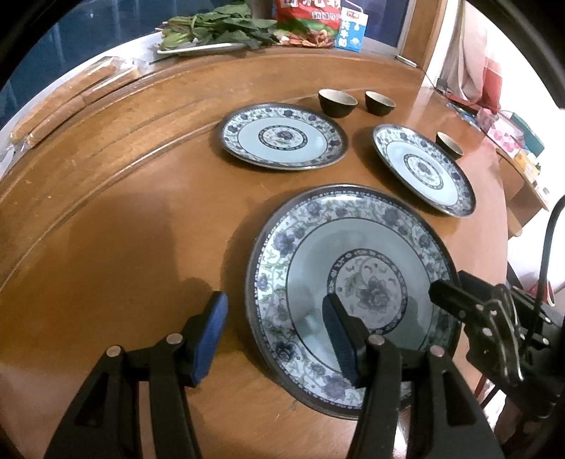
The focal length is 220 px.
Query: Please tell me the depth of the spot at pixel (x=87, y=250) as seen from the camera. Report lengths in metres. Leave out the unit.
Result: 0.146
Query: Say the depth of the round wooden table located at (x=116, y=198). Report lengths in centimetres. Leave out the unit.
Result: 17.7
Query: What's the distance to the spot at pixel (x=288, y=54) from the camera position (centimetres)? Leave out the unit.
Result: 22.0
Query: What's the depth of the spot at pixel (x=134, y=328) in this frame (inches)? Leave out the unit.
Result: 4.8
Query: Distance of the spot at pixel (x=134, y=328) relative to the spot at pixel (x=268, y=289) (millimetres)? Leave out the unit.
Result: 101
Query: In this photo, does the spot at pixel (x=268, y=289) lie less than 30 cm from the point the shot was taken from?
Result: Yes
